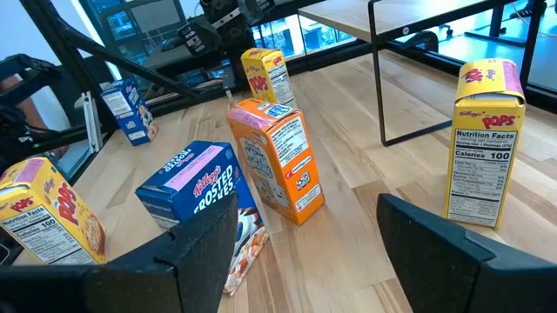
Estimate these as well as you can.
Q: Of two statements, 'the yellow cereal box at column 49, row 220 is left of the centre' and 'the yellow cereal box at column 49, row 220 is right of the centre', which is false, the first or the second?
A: the second
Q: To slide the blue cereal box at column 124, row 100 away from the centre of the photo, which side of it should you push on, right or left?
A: right
